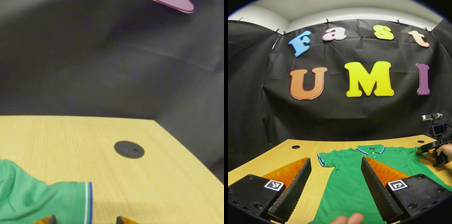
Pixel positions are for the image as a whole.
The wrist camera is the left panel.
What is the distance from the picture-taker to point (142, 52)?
0.368 metres

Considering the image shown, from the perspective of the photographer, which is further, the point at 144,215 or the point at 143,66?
the point at 143,66

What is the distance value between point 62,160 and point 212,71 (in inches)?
16.90

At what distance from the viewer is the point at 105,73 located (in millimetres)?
375

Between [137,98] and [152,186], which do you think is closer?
[152,186]

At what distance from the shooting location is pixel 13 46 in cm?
29.5

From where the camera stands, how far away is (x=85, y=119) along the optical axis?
0.374 metres

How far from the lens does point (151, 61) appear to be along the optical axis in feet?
1.247

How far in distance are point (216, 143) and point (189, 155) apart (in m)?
0.189

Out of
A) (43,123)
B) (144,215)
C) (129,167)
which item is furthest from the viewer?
(43,123)

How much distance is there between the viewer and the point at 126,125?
1.239 ft

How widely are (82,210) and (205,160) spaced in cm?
41.9

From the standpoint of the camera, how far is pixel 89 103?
1.311ft

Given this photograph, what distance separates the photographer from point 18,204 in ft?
0.412

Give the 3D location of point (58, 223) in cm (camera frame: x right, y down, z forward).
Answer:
(-4.7, 11.3, 11.6)

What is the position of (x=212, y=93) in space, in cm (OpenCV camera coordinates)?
(27.0, -7.1, 39.7)

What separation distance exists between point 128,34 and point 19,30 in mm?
232

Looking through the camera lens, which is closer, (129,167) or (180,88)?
(129,167)

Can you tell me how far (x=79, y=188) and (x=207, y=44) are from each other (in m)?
0.463

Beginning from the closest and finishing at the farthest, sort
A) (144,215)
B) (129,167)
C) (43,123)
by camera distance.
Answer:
(144,215), (129,167), (43,123)

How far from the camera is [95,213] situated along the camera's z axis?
140mm

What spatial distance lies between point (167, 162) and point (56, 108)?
0.913 feet

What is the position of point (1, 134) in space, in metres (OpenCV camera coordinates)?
(-0.196, 0.036, 0.254)
